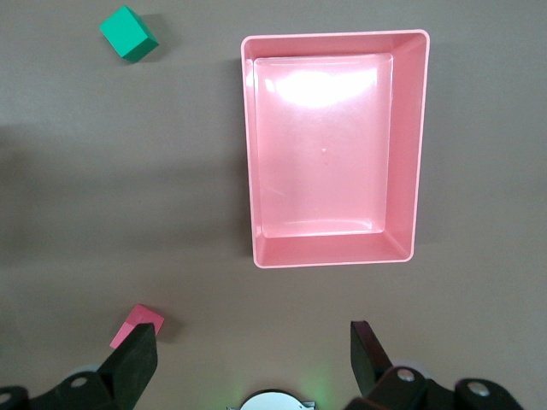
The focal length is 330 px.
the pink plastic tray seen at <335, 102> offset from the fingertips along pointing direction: 39 centimeters
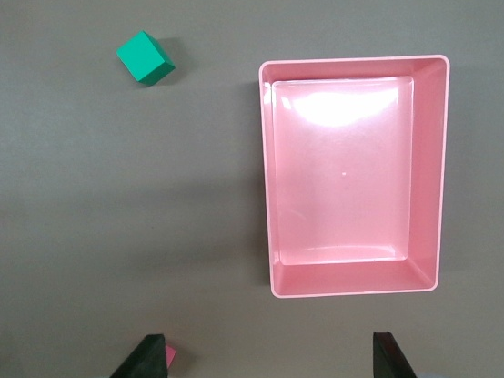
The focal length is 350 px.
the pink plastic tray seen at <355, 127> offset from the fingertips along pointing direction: 41 centimeters
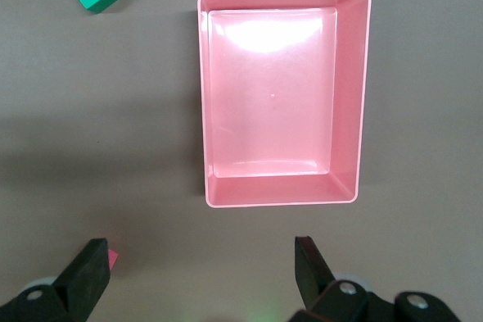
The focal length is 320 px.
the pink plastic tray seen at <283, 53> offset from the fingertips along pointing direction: 40 centimeters
